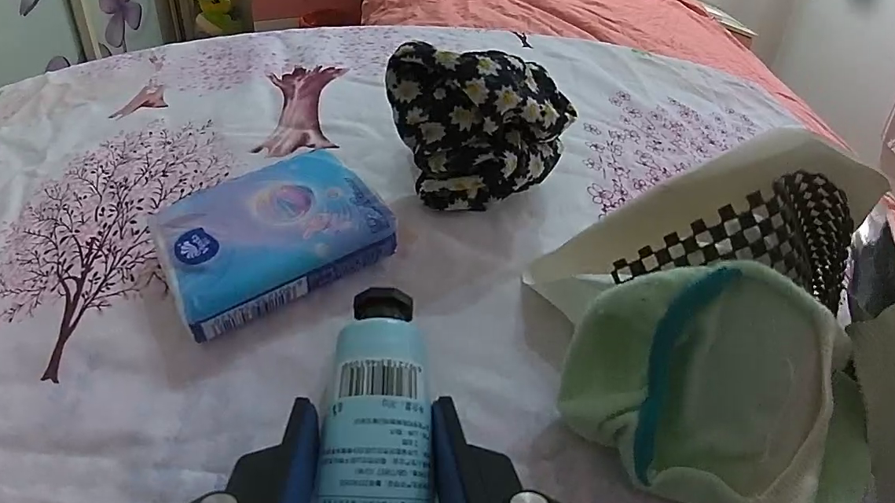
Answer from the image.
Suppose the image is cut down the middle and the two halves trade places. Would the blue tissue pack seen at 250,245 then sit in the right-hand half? yes
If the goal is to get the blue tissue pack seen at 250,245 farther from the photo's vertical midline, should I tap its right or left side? right
